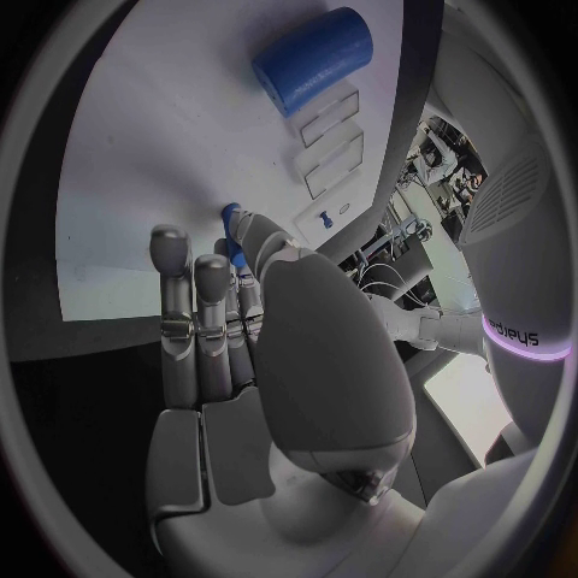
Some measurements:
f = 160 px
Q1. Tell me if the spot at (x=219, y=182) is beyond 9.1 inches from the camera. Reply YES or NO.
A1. NO

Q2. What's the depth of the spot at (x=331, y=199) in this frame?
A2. 8.1 inches

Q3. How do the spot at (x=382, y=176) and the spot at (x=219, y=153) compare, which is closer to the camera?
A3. the spot at (x=219, y=153)

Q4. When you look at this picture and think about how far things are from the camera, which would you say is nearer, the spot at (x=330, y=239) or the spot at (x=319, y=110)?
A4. the spot at (x=319, y=110)

